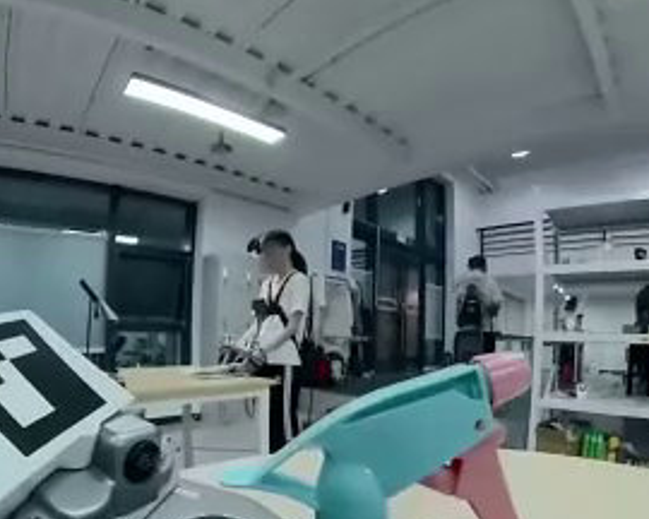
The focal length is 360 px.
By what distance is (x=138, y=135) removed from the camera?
3435mm

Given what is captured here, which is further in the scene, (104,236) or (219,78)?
(104,236)

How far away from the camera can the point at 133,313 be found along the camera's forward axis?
3.822 m

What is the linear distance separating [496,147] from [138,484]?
340.2cm

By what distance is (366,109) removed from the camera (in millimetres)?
3043

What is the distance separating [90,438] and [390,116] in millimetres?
3331

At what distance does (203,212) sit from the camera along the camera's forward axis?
419.3cm

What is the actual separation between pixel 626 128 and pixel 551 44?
37.25 inches

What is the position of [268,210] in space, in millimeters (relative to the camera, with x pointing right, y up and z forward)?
(-719, 636, 4747)

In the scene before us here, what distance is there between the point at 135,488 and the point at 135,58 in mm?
3050

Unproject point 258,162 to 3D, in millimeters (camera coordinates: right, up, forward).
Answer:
(-720, 1073, 4060)

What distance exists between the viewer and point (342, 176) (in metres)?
4.212

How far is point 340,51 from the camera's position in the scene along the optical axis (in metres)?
2.414

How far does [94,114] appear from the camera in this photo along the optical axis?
302.3 centimetres

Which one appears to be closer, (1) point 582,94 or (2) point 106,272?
(1) point 582,94

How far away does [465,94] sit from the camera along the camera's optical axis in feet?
8.879

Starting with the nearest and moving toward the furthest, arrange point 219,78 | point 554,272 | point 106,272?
point 554,272
point 219,78
point 106,272
